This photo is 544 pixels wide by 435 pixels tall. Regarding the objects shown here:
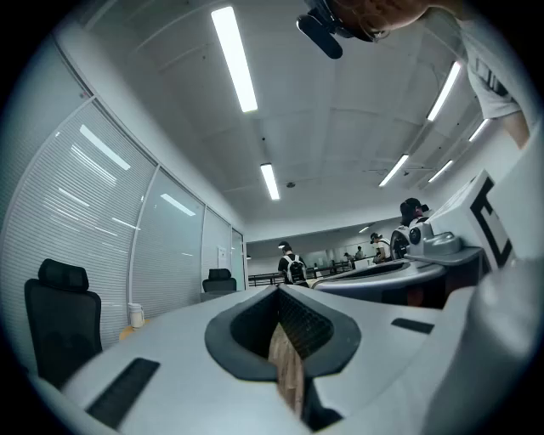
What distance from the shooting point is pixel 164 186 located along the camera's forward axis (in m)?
1.28

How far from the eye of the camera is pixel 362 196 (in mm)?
4123

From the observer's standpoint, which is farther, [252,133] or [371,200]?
[371,200]

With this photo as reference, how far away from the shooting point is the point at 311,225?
13.226ft

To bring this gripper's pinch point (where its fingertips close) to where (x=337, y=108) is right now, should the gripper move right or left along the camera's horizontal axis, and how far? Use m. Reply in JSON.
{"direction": "right", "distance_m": 1.228}

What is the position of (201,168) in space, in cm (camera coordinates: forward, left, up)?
(213.5, 137.5, 95.0)

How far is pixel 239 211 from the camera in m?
3.95

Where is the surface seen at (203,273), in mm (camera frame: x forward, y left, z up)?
(1764, 1100, -865)

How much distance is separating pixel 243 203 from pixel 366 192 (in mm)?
4605

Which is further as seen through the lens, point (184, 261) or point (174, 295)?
point (184, 261)

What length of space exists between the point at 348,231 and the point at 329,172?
303.3cm

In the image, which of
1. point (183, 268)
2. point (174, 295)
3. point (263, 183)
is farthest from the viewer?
point (263, 183)

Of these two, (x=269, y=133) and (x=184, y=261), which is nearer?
(x=184, y=261)

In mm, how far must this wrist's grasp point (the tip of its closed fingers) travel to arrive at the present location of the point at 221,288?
1904

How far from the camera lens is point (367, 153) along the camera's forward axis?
2894 millimetres

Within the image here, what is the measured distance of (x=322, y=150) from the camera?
287.3 cm

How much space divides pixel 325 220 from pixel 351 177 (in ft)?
5.81

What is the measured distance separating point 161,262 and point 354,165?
4790 mm

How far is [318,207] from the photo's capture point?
4.20 m

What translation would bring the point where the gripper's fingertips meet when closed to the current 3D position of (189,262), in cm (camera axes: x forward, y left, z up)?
(144.0, 118.0, -56.5)

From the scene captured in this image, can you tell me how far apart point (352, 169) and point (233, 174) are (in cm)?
357.7

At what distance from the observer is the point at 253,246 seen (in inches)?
220.14

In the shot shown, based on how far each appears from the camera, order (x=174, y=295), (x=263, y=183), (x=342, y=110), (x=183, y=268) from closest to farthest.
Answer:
(x=174, y=295)
(x=183, y=268)
(x=342, y=110)
(x=263, y=183)

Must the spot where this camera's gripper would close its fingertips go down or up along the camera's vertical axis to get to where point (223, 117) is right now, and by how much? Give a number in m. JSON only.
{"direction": "up", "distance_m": 1.888}

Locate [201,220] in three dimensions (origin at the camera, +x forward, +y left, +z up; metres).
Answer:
(2.016, 1.230, -0.028)

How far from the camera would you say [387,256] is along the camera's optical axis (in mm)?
2032

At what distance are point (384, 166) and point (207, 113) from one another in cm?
516.5
